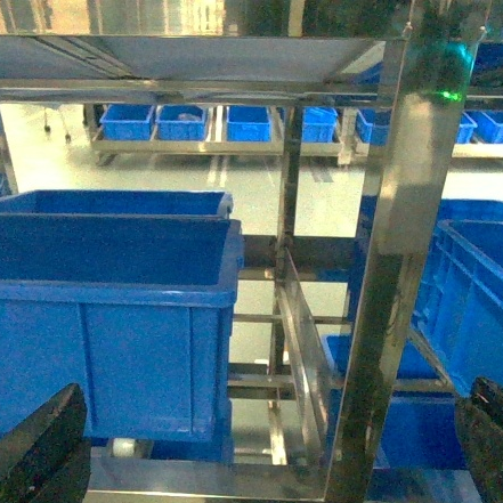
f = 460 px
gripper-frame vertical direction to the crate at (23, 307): down
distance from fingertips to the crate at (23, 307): 37.9 cm
